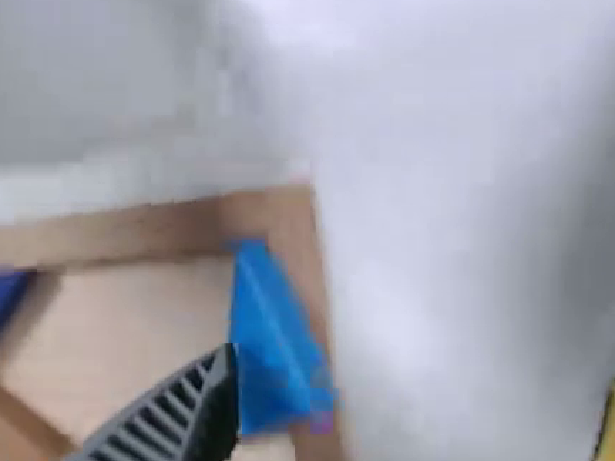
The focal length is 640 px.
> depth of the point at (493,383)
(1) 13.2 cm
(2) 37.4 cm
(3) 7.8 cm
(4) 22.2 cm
1
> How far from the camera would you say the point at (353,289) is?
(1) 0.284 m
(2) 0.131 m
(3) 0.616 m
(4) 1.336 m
2
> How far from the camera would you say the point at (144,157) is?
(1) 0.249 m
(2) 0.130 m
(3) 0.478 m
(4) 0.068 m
2
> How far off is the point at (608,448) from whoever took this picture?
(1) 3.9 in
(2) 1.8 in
1
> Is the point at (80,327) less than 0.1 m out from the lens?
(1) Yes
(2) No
2
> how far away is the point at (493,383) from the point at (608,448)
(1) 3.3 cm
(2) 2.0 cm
1
